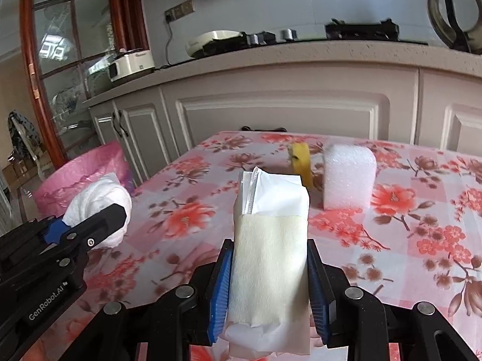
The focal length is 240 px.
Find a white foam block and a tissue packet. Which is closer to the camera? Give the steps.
White foam block: pixel (350, 167), depth ≈ 26.3 cm
Tissue packet: pixel (267, 312), depth ≈ 9.2 cm
Depths: 9.2 < 26.3
Answer: tissue packet
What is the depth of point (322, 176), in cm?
36.9
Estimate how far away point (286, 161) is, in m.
0.430
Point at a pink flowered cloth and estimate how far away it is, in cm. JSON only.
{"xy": [470, 258], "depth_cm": 18.6}
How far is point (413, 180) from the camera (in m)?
0.324
